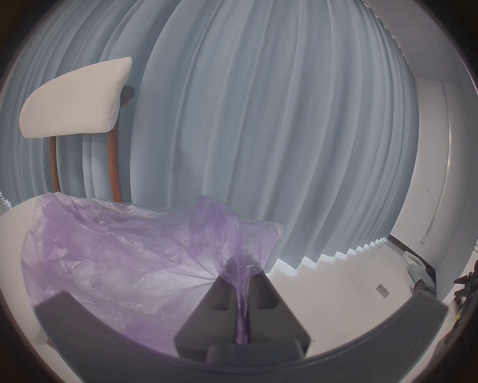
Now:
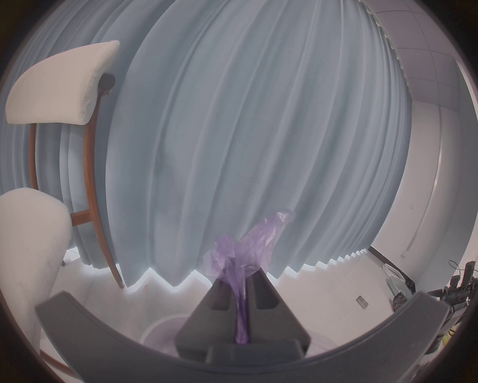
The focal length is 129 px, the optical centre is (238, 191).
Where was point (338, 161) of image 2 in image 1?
[345, 146]
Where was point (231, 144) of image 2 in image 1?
[241, 140]
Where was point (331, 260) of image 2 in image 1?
[350, 250]
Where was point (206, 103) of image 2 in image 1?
[214, 104]
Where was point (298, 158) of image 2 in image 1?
[305, 146]
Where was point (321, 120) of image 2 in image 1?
[322, 107]
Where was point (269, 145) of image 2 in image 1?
[276, 136]
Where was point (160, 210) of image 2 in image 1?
[180, 205]
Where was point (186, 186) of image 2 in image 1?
[203, 179]
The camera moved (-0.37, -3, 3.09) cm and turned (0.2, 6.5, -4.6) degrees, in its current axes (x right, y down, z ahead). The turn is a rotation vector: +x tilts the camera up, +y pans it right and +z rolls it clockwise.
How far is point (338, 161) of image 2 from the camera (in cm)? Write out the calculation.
Same point in image 1: (345, 146)
Lens distortion: too large to triangulate
Depth by eye ≈ 49.3 cm
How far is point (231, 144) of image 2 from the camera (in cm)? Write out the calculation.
Same point in image 1: (241, 140)
Lens distortion: small
With the camera's turn undone = (241, 140) rotated by (-0.2, -6.5, 4.6) degrees = (230, 140)
Shift in y = 140 - 144 = -4 px, too small to triangulate
Depth by eye ≈ 41.4 cm
